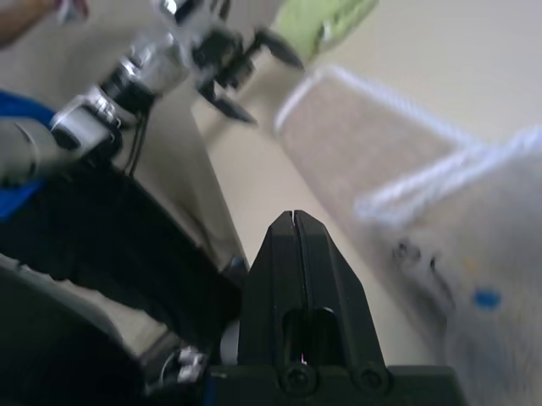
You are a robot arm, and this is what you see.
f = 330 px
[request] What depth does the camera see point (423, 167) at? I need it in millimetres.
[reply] 248 millimetres.
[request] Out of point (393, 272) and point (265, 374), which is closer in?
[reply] Point (265, 374).
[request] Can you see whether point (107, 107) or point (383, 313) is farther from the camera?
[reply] Point (107, 107).
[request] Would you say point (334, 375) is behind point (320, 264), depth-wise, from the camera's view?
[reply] No.
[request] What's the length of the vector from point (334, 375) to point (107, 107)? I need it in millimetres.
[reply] 398 millimetres.
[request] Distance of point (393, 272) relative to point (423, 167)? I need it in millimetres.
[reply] 84 millimetres.
